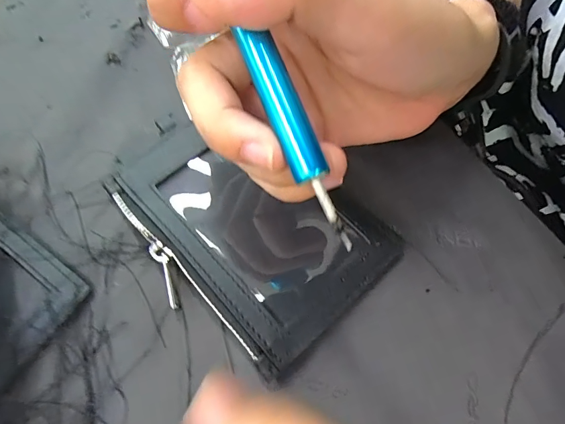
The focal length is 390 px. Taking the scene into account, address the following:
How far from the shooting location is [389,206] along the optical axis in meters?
0.171

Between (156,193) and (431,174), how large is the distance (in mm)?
122

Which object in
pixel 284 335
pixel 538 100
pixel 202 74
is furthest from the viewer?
pixel 538 100

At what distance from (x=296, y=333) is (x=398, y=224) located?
6.4cm

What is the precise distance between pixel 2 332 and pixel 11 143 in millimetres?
95

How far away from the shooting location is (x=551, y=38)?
20.3cm

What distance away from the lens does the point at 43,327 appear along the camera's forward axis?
0.149m

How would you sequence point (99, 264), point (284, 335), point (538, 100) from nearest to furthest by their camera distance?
point (284, 335)
point (99, 264)
point (538, 100)

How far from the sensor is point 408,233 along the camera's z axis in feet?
0.542

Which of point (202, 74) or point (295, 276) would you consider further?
point (295, 276)

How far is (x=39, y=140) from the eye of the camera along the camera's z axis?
0.624ft

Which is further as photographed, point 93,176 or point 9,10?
point 9,10

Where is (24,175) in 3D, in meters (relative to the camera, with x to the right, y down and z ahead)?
(-0.122, -0.017, 0.184)

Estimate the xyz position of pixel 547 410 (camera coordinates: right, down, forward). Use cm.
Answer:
(9.0, 6.7, 13.2)

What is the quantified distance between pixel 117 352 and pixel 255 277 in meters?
0.058

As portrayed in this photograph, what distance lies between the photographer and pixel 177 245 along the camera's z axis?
0.152 meters

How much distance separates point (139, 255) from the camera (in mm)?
162

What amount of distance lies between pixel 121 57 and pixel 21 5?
3.53 inches

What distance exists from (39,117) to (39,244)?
0.072 metres

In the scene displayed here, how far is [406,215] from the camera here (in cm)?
16.9

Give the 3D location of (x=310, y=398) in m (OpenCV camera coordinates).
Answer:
(0.010, 0.066, 0.138)

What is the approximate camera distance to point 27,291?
15.4cm
